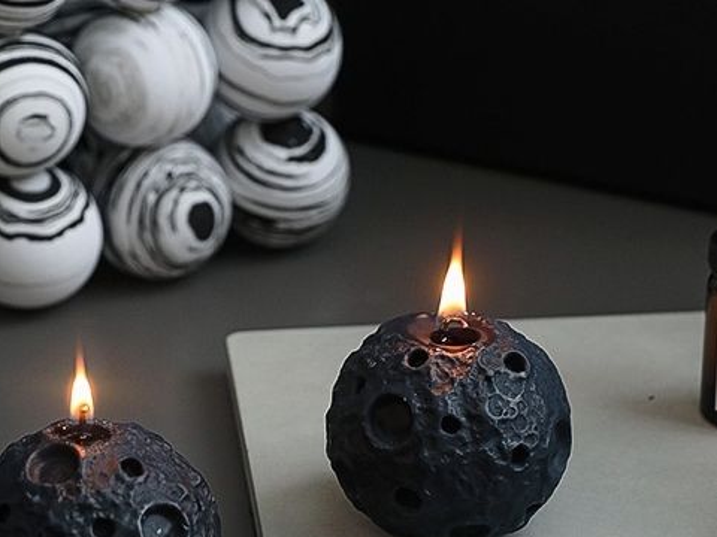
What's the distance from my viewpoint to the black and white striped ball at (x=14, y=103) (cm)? 98.6cm
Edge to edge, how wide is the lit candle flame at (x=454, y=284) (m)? 0.007m
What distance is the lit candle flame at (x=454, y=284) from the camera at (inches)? 35.1in
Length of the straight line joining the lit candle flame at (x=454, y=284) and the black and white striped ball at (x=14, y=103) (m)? 0.180m
